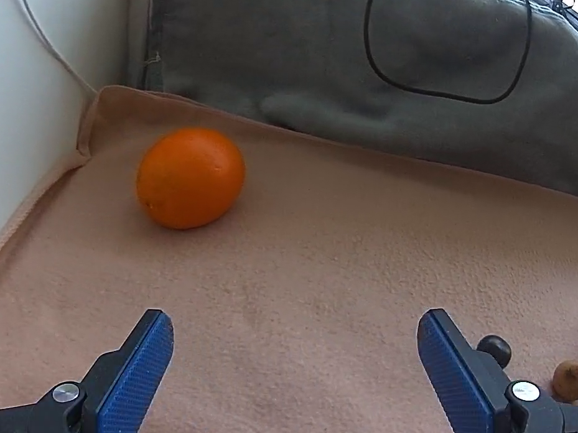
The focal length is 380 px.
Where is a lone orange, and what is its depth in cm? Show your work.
Location: (190, 178)
Endpoints: (190, 127), (190, 229)
Size in pixels = 229 - 127 = 102 px
Real size ≈ 6.6 cm
Depth = focal length × real size / size in pixels = 380 × 6.6 / 102 = 24.6 cm
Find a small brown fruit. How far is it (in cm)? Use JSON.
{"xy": [572, 380], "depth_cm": 18.0}
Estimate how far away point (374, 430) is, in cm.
16.5
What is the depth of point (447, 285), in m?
0.254
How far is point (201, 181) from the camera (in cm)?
23.0
